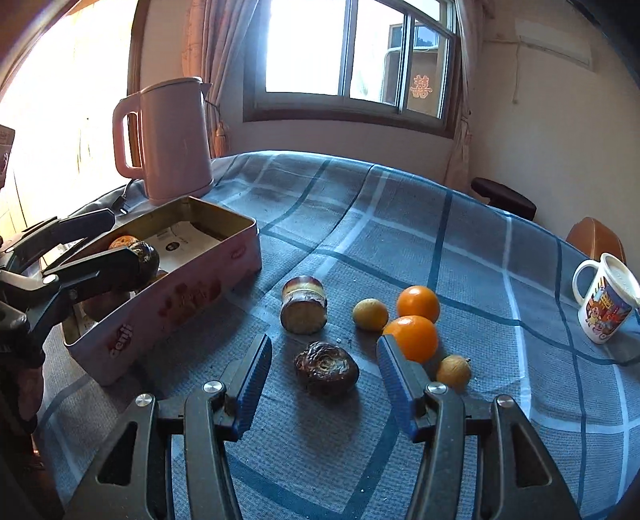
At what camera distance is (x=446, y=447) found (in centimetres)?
4.8

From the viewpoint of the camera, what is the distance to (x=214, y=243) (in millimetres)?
266

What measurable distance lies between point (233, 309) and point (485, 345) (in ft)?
0.721

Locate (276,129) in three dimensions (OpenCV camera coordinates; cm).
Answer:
(-23.1, -73.2, 105.5)

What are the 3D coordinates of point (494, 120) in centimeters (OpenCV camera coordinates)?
(159.4, -144.7, 151.8)

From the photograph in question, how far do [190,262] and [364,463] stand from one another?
0.176 m

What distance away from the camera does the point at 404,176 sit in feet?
1.129

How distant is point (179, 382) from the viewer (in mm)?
134

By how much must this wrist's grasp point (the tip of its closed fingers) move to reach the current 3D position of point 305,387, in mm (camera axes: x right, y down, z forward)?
(-12, 35, 16)

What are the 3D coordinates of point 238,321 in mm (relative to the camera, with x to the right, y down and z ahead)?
(-66, 36, 183)

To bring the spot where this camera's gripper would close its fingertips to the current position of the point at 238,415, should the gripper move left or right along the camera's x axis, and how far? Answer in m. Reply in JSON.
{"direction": "left", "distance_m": 0.028}

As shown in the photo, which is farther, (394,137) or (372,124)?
(394,137)

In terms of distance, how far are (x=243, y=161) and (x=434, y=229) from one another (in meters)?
0.373

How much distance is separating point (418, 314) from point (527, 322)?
5.87 inches

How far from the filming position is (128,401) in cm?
11.3

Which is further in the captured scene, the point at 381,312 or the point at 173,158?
the point at 173,158

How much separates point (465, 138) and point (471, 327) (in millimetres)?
2283

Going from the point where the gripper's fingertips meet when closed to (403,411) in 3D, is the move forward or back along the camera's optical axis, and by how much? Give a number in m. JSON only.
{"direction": "back", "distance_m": 0.055}

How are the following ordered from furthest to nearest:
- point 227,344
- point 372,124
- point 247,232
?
1. point 372,124
2. point 247,232
3. point 227,344

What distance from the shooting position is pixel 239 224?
237 mm

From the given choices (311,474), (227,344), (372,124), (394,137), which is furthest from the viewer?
(394,137)

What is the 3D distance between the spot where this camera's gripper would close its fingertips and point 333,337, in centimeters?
5.0

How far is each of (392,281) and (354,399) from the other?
0.130 metres

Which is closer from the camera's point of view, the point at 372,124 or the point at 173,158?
the point at 173,158

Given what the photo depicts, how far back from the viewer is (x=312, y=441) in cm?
11.8

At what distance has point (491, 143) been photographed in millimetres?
1658

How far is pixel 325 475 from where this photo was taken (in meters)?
0.102
